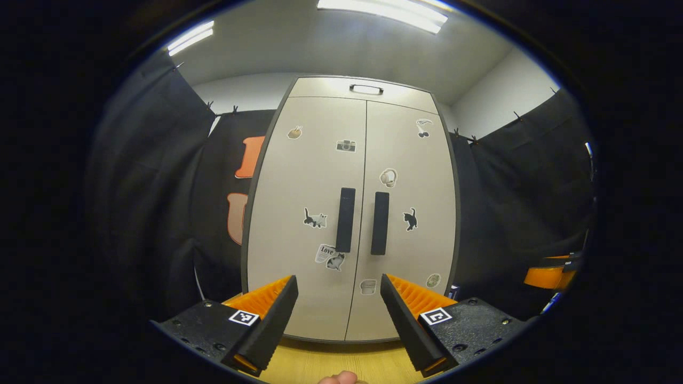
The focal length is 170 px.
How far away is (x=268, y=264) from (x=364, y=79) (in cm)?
51.7

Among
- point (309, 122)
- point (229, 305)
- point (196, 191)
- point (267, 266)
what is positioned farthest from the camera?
point (196, 191)

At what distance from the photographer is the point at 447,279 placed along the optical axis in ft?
0.749

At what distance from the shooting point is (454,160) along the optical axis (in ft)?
0.932

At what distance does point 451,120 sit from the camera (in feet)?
4.771

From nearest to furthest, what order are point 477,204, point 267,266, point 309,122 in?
point 267,266
point 309,122
point 477,204

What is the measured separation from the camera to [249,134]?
0.853 m

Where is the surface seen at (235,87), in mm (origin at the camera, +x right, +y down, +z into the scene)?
(-1421, -1651, 1529)

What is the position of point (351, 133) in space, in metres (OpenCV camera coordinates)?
(0.021, -0.128, 0.294)

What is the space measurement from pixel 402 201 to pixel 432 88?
2223 mm

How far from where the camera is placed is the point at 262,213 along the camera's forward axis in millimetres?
257

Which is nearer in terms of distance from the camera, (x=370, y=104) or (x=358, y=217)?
(x=358, y=217)

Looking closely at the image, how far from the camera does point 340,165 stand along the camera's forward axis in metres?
0.276

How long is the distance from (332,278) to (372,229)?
108 millimetres

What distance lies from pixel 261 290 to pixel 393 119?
14.48 inches

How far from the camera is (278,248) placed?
0.242 metres

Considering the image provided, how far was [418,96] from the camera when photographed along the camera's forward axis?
0.326 meters

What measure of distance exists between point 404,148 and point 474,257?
61.2 cm

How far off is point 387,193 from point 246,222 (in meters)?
0.233

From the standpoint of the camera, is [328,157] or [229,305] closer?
[229,305]

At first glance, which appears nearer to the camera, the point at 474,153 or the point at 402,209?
the point at 402,209

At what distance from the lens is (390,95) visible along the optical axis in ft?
1.074

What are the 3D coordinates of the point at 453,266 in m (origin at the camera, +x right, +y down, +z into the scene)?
(0.207, 0.149, 0.236)
